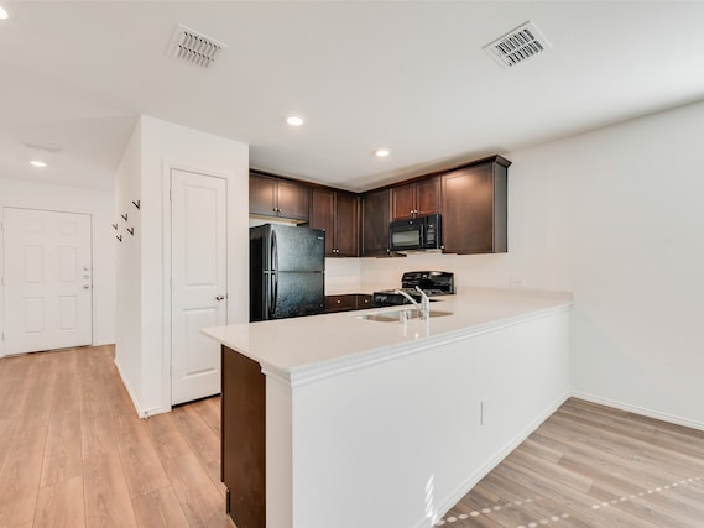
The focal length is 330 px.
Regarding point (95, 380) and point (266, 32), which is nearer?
point (266, 32)

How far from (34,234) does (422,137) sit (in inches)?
209

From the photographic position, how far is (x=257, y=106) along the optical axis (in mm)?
2462

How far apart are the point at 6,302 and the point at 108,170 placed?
7.64ft

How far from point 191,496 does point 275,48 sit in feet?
7.87

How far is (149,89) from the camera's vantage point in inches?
87.5

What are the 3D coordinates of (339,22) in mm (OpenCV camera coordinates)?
(-58, -1170, 1610)

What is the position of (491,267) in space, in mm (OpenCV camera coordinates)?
(1508, 39, 3542)

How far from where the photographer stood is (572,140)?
297 centimetres

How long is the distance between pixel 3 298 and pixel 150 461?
13.7ft

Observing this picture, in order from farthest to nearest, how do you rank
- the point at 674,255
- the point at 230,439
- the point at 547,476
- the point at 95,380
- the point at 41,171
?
1. the point at 41,171
2. the point at 95,380
3. the point at 674,255
4. the point at 547,476
5. the point at 230,439

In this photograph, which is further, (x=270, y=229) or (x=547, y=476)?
(x=270, y=229)

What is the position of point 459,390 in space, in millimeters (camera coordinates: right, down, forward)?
(550, 643, 1680)

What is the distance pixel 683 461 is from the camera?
1978mm

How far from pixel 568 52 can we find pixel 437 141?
4.56ft

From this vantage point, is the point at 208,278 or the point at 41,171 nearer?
the point at 208,278

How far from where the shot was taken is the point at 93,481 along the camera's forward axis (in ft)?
6.06

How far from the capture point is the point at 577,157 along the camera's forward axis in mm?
2939

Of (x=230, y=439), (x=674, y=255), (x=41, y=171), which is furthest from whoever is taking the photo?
(x=41, y=171)

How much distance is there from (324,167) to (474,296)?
2.29 m

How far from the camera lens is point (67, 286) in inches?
191

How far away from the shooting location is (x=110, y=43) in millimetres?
1773

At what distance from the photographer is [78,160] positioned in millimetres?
3726
